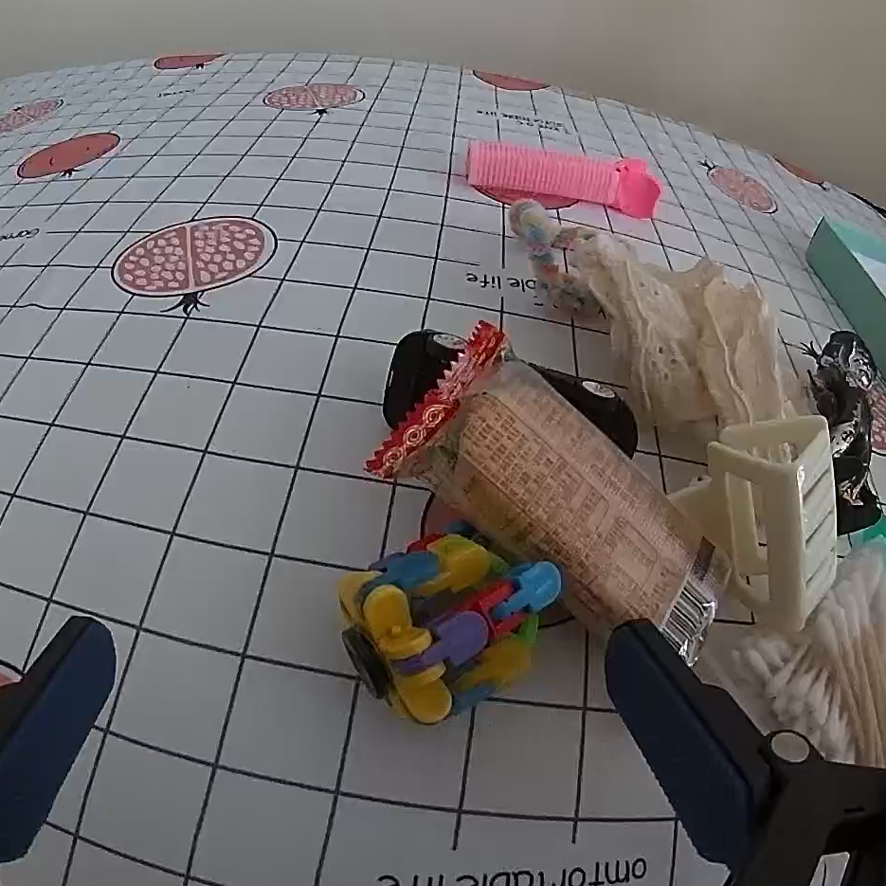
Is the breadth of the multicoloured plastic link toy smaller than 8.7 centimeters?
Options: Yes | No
Yes
